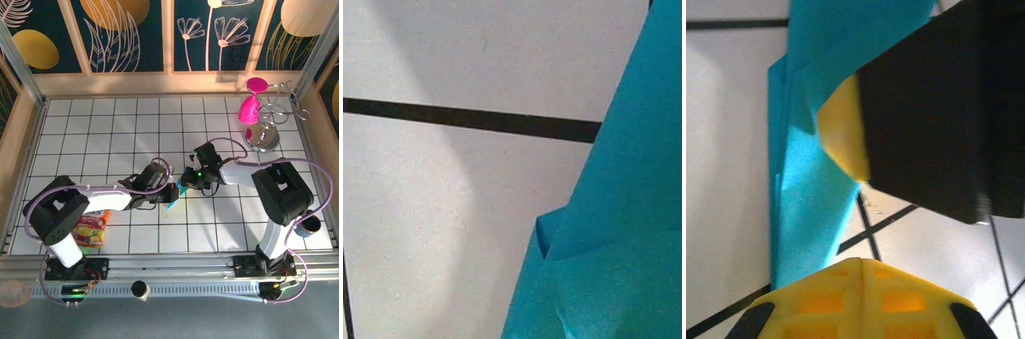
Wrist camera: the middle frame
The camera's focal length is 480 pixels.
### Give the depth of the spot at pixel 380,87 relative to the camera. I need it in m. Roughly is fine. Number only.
0.12

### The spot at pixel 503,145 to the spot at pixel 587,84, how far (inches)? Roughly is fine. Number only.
1

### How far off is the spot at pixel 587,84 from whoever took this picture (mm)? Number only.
83

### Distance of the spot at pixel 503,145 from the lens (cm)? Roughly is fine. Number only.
10

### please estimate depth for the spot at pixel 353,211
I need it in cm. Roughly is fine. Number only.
14

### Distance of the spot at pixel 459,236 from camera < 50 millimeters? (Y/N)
N

